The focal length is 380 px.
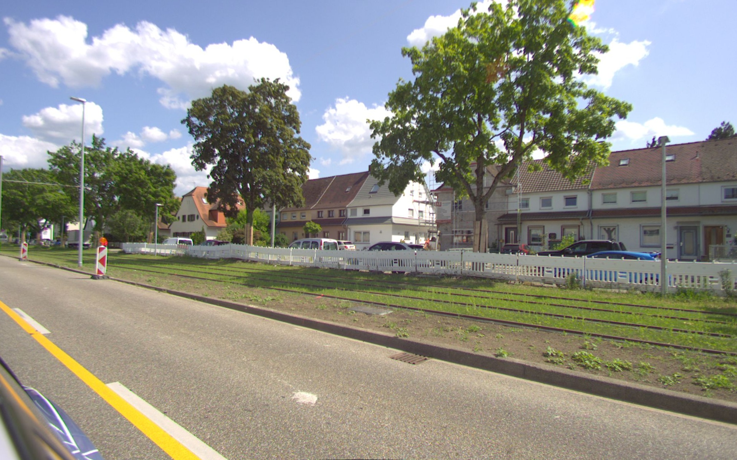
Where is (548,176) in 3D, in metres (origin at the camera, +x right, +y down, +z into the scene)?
(15.81, -4.30, 32.61)

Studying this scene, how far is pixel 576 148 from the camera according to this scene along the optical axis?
51.4ft

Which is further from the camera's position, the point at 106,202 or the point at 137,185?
the point at 106,202

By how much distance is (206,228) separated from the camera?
57833 millimetres

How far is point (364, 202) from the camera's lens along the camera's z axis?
1738 inches

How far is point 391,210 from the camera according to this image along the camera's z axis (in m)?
40.6

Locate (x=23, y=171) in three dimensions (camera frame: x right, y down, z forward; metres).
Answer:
(-62.42, -10.25, 70.38)

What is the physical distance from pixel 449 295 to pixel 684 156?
89.5ft

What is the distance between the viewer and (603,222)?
28.1 meters

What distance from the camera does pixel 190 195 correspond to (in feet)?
205

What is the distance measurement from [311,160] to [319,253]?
9.79 metres

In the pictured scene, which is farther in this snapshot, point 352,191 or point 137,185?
point 352,191

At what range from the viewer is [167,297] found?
10465 millimetres

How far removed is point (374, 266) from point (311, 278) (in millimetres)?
3808

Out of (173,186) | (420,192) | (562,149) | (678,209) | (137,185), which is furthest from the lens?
(420,192)

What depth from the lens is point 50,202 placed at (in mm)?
56538

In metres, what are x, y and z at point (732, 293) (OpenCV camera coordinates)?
(9.98, 1.71, 10.35)

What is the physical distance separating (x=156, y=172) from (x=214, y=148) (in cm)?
1484

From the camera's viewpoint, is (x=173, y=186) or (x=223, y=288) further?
(x=173, y=186)

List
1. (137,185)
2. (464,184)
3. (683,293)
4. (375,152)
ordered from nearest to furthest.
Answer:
1. (683,293)
2. (375,152)
3. (464,184)
4. (137,185)

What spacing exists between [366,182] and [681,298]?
38299mm

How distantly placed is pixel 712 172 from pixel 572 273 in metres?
20.4

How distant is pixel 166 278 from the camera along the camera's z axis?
629 inches
